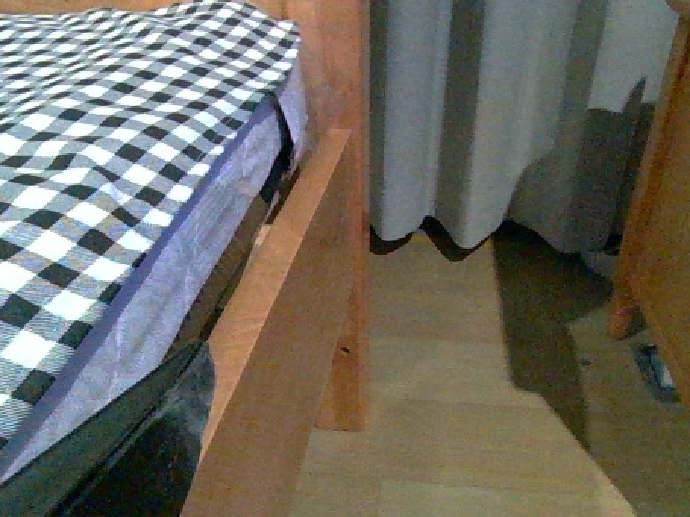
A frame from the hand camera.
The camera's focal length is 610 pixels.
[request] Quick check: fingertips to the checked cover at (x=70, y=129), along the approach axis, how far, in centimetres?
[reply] Approx. 19 cm.
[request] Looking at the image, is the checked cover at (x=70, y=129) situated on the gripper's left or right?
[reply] Confirmed: left.
